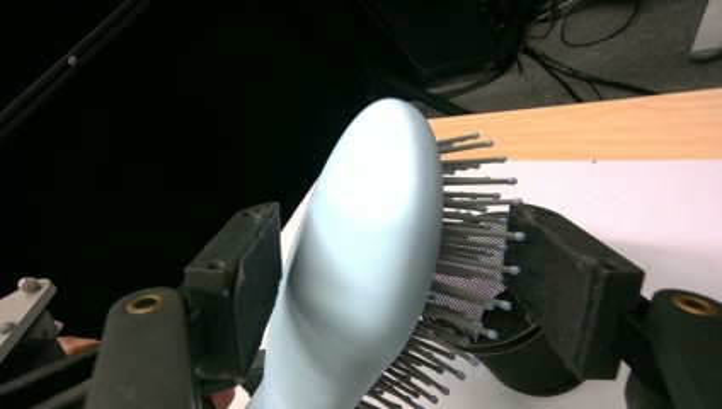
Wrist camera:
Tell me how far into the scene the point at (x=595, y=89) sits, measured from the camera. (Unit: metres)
roughly 1.217 metres
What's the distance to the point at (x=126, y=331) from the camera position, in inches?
roughly 2.4 inches
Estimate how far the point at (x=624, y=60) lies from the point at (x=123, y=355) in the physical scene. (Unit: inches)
roughly 61.3 inches
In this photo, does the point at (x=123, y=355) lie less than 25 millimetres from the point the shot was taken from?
no
